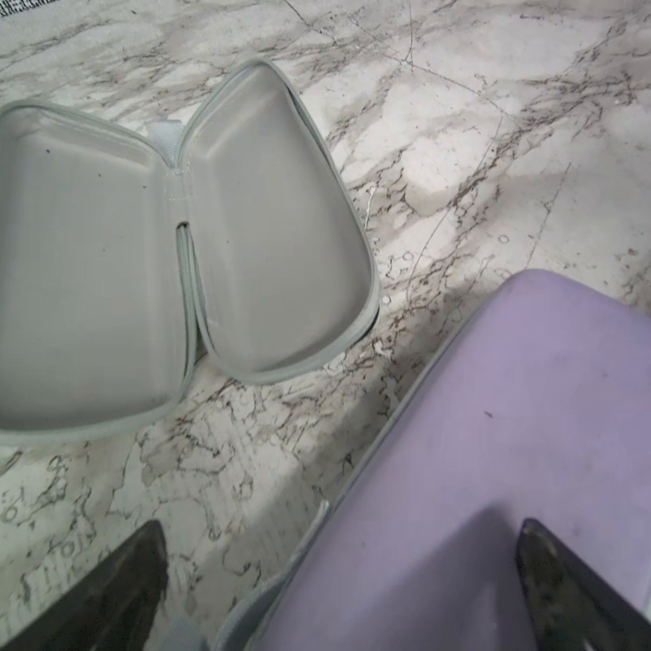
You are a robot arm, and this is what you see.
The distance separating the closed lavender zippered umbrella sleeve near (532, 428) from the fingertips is 64 mm.
